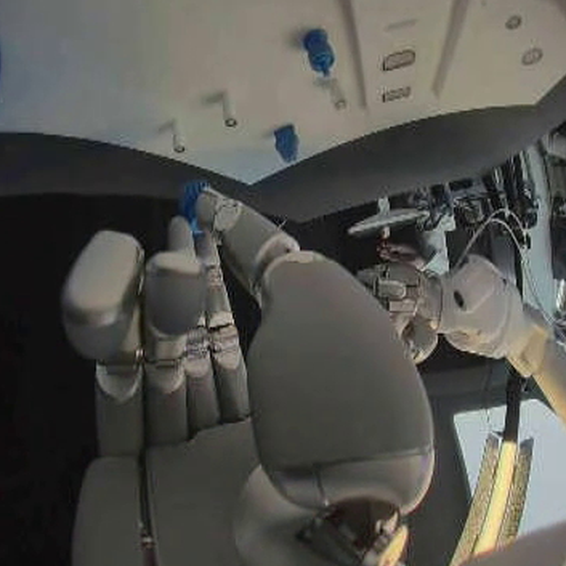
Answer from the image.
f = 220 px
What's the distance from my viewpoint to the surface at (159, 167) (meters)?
0.186

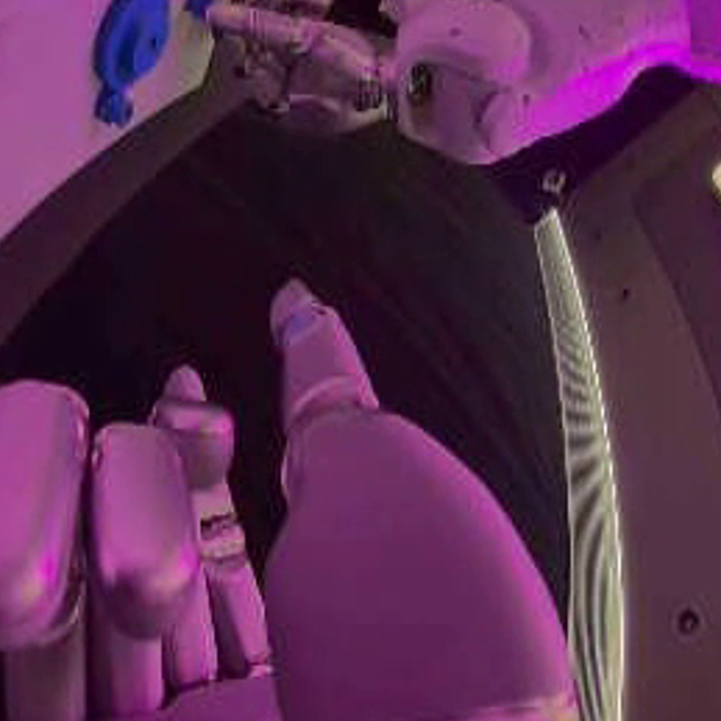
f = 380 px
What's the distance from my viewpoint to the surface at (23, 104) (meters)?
0.123

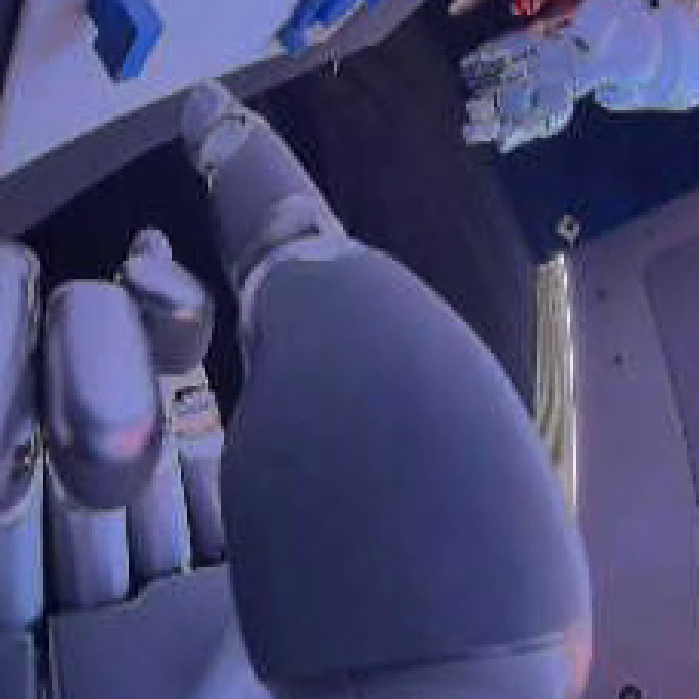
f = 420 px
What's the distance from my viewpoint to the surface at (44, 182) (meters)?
0.191

